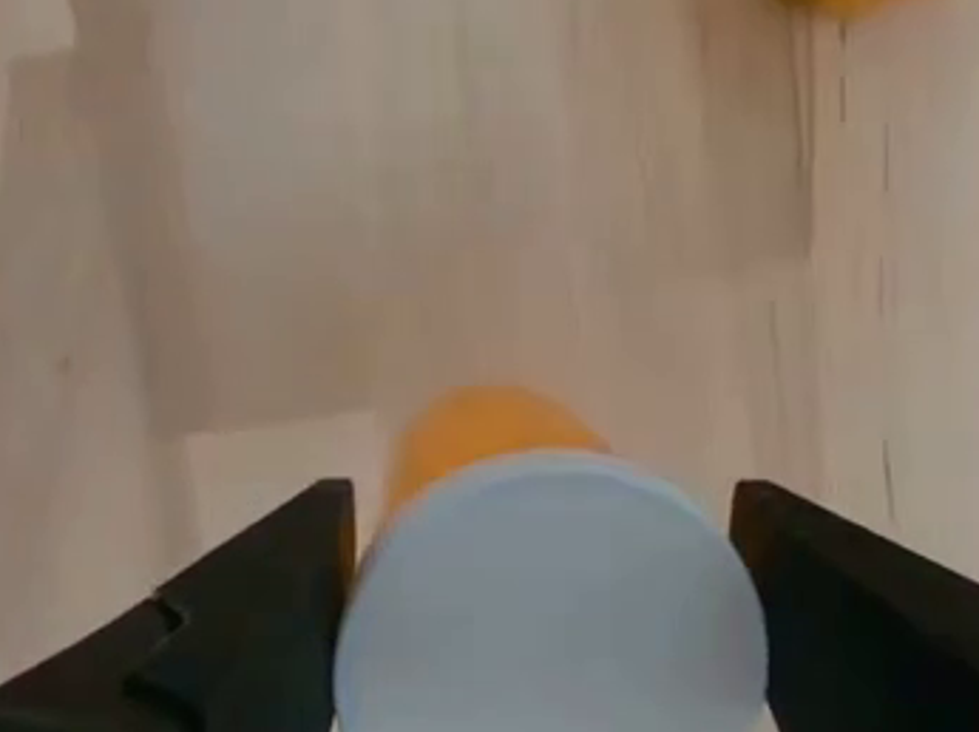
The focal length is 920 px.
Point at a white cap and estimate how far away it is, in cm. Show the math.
Pixel: (551, 651)
Edge pixels: (339, 656), (764, 656)
Span in pixels = 764 - 339 = 425 px
Actual span ≈ 4.4 cm
Distance from the camera = focal length × actual span / span in pixels = 920 × 4.4 / 425 = 9.5 cm
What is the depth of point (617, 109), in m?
0.18
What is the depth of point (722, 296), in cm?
19.3
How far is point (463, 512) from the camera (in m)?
0.09
